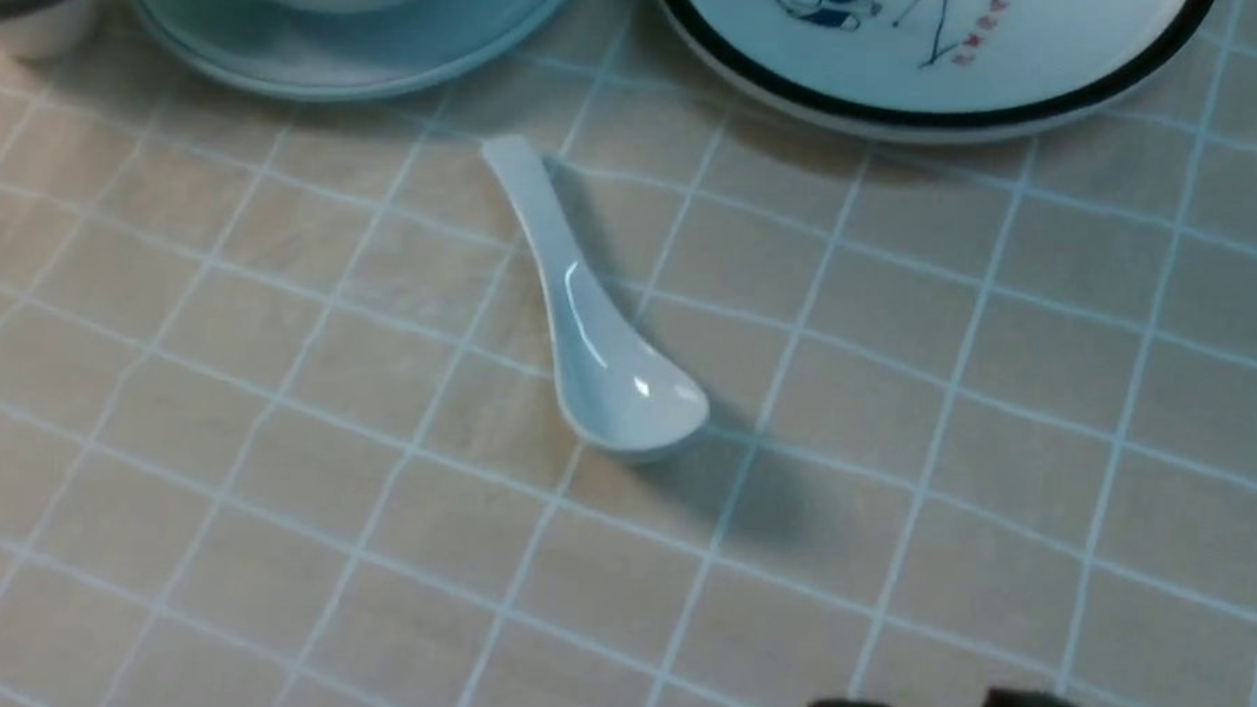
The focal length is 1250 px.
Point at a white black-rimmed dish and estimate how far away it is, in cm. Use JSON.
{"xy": [903, 40], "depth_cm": 43.6}
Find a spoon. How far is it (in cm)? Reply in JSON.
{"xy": [632, 400], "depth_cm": 38.8}
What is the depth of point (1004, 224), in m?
0.41
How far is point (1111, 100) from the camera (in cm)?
39.5
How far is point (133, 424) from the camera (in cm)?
40.5
